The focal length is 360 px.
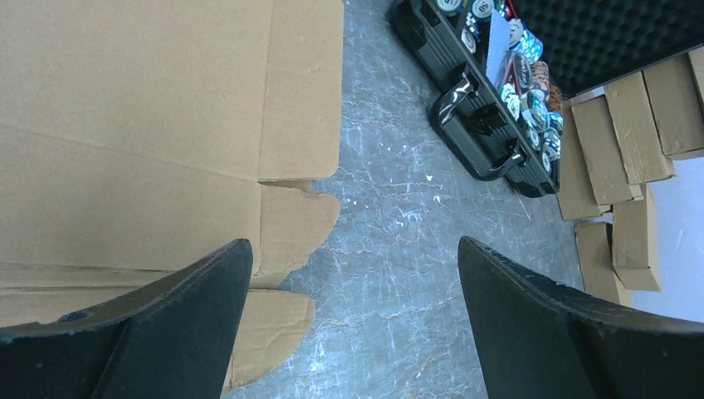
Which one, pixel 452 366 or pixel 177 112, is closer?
pixel 177 112

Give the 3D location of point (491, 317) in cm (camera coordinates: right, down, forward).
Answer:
(4.2, 3.7, 11.2)

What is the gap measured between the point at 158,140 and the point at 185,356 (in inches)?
5.61

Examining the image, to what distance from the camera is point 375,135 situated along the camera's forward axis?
13.56 inches

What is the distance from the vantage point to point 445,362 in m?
0.345

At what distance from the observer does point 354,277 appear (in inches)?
11.42

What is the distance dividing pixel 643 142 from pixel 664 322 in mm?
639

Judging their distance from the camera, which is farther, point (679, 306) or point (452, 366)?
point (679, 306)

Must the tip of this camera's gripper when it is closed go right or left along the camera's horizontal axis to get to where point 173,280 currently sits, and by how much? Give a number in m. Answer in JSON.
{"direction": "left", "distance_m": 0.049}

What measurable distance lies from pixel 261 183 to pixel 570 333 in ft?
0.660

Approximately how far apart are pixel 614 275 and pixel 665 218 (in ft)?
0.755

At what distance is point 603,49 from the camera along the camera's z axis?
1.733ft

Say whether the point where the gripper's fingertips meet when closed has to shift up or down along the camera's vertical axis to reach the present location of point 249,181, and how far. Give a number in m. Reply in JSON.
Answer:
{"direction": "up", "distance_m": 0.031}

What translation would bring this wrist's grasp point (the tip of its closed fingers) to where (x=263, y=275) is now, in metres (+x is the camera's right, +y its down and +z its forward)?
(-0.055, 0.026, 0.066)

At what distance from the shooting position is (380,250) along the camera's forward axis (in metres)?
0.317

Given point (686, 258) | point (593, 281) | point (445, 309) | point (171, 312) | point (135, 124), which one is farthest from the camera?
point (686, 258)

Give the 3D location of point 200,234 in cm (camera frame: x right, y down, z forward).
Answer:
(-8.8, 1.9, 20.0)

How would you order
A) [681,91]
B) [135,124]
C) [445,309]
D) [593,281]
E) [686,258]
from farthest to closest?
[686,258], [593,281], [681,91], [445,309], [135,124]

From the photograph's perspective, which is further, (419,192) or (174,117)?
(419,192)

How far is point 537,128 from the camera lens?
484 millimetres

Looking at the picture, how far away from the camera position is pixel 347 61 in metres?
0.339

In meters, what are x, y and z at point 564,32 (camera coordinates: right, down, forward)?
(0.306, -0.248, 0.526)

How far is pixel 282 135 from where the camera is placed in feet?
0.810

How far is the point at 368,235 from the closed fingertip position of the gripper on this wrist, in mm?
162

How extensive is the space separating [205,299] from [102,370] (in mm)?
42

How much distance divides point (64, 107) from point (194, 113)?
61mm

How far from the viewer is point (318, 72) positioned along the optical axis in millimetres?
270
